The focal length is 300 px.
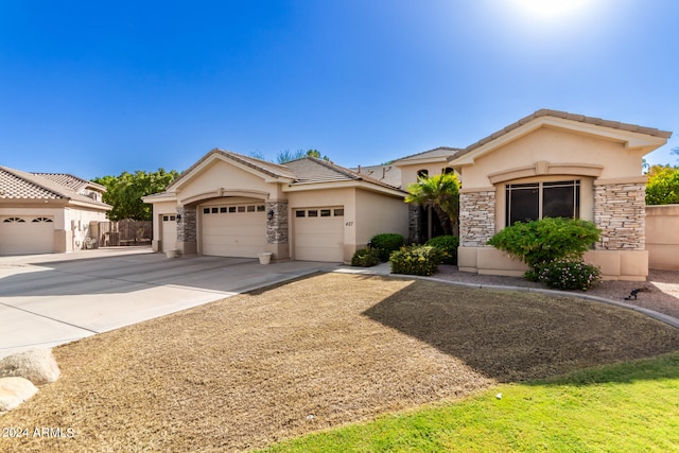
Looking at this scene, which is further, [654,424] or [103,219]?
[103,219]

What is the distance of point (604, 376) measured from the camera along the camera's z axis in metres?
3.69

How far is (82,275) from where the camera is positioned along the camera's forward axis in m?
11.8

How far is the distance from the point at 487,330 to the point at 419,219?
535 inches

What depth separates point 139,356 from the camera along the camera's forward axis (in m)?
4.52

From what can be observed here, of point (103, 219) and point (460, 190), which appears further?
point (103, 219)

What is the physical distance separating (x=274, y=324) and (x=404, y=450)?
3.78m

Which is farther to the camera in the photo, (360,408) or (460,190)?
(460,190)

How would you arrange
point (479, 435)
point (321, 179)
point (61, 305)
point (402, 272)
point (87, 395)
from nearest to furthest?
1. point (479, 435)
2. point (87, 395)
3. point (61, 305)
4. point (402, 272)
5. point (321, 179)

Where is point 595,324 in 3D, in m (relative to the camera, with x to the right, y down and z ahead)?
(4.69, 1.79, 5.52)

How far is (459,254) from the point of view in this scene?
1103 cm

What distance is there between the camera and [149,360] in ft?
14.5

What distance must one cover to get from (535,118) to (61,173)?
40546 millimetres

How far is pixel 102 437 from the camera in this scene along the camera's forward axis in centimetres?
285

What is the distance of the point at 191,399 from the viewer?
11.2 ft

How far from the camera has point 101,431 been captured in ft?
9.66

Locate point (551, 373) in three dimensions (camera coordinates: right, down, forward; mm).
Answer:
(2658, 1852, 3789)

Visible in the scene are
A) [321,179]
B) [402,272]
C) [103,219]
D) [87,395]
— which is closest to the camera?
[87,395]

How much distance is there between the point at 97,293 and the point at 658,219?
61.8ft

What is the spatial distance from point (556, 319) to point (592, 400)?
9.84 feet

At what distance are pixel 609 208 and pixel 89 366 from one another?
1288cm

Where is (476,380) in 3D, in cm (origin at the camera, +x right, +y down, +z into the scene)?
(167, 187, 366)

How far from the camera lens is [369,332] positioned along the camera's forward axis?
5262 millimetres
